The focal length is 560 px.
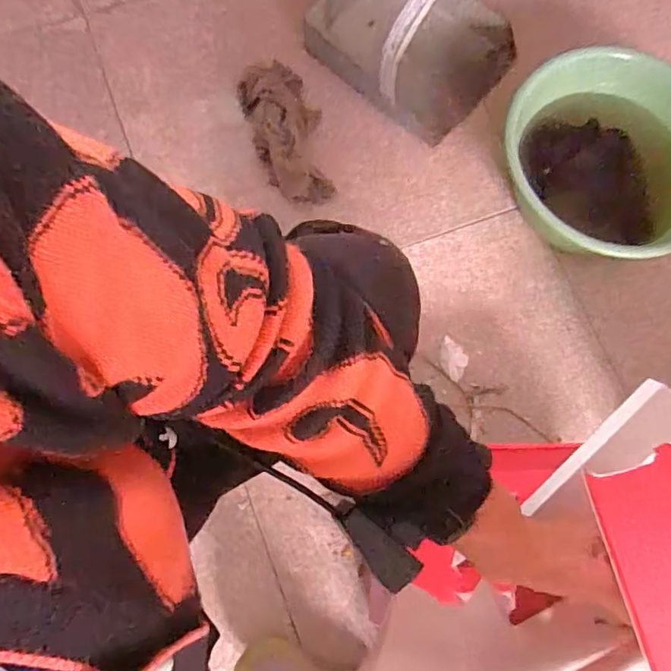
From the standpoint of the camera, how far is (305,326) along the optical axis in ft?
0.967

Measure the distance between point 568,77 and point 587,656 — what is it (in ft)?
2.756

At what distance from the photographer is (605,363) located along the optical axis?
0.844 meters

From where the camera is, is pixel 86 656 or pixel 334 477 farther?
pixel 334 477

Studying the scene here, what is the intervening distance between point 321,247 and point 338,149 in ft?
1.918

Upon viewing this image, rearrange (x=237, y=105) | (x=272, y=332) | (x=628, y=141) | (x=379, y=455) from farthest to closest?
(x=237, y=105)
(x=628, y=141)
(x=379, y=455)
(x=272, y=332)

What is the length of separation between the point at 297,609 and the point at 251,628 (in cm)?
6.6

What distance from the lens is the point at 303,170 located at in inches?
35.46

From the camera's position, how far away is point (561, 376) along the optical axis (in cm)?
84.4

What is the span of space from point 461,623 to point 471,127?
2.538 ft

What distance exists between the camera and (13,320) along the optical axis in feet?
0.482

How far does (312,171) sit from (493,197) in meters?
0.300

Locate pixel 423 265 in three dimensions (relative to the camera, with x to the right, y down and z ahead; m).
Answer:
(0.142, -0.111, 0.890)

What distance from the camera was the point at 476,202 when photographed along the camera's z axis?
918 millimetres

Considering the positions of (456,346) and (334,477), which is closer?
(334,477)

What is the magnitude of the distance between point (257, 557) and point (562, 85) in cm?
85.9

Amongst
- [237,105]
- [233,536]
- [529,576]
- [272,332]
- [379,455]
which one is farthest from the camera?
[237,105]

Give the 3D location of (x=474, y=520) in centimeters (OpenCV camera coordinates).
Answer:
(9.5, 12.6, 36.6)

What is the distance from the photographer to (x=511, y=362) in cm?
85.3

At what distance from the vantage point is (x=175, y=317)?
227 mm

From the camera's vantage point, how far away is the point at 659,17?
3.332 feet

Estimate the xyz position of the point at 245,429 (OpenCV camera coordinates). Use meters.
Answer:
(-0.052, 0.055, 0.324)

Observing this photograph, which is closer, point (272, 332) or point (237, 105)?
point (272, 332)
